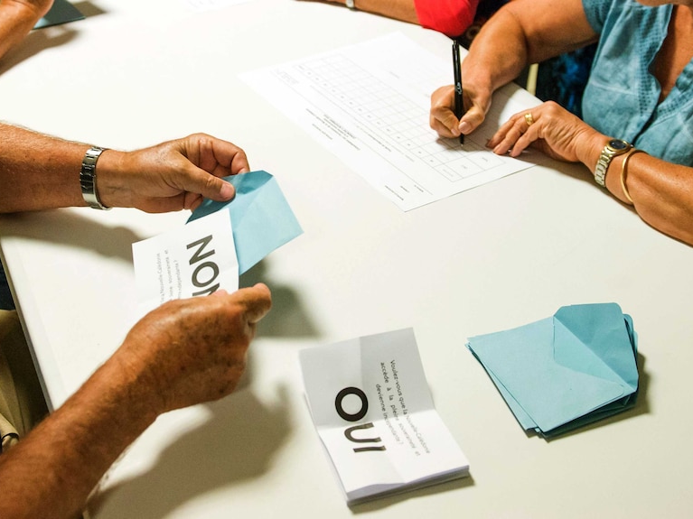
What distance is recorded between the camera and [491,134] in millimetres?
1143

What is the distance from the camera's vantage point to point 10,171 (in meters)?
0.94

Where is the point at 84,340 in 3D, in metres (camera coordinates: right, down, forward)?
(-0.32, 0.10, 0.75)

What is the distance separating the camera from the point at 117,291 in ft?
2.68

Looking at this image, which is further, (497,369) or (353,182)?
(353,182)

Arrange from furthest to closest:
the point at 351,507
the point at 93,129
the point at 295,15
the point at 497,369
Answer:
the point at 295,15
the point at 93,129
the point at 497,369
the point at 351,507

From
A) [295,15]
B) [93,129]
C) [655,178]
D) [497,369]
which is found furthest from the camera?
[295,15]

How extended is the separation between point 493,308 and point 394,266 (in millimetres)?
144

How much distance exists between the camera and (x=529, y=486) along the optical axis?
0.62 metres

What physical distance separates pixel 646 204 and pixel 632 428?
388mm

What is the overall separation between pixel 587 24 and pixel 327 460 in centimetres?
104

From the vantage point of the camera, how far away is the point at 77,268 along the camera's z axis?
856 mm

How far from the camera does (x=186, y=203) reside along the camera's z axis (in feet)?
3.00

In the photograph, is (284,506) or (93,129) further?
(93,129)

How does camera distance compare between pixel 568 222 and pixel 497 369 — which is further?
pixel 568 222

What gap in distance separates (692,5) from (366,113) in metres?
0.55

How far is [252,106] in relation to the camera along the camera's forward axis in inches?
47.0

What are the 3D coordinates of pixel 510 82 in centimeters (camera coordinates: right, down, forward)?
(33, -36, 129)

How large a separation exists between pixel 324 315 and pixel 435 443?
22cm

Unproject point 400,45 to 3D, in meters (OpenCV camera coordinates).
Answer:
(0.12, -0.47, 1.40)

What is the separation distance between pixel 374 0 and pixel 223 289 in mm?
1018

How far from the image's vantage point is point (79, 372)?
2.36ft

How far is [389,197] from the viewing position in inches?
38.5
